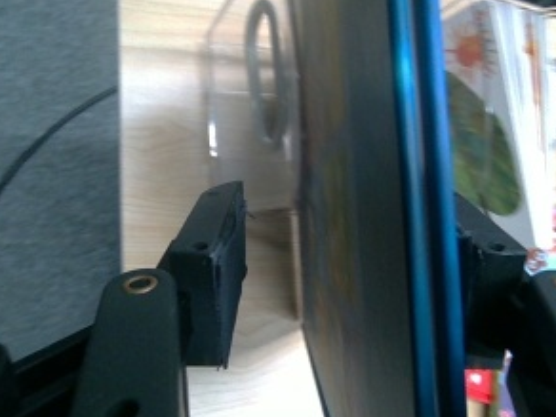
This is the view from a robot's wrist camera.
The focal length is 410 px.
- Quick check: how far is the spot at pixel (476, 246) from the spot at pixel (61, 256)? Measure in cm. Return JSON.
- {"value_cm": 91.1}
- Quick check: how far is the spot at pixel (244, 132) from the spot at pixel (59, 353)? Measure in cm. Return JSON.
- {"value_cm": 28.6}
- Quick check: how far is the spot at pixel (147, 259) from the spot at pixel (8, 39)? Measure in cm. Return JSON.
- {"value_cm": 79.0}
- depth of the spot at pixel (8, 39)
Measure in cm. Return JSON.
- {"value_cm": 83.5}
